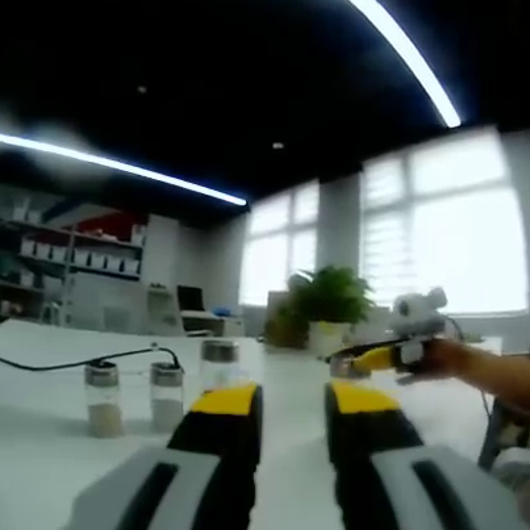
Q: Does the potted plant measure less than 18 cm from side to side?
A) No
B) Yes
A: A) No
Q: farther from camera: the seasoning bottle @ <99, 372> or the potted plant?
A) the seasoning bottle
B) the potted plant
A: B) the potted plant
